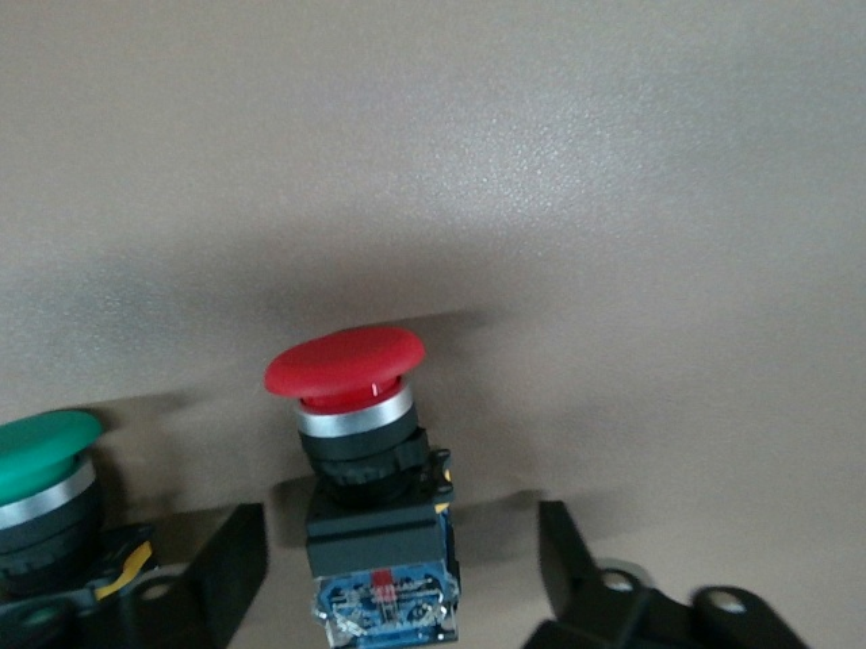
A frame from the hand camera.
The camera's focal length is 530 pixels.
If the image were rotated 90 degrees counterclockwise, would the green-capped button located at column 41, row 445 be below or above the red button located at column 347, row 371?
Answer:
below
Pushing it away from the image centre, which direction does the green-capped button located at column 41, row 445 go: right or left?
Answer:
left
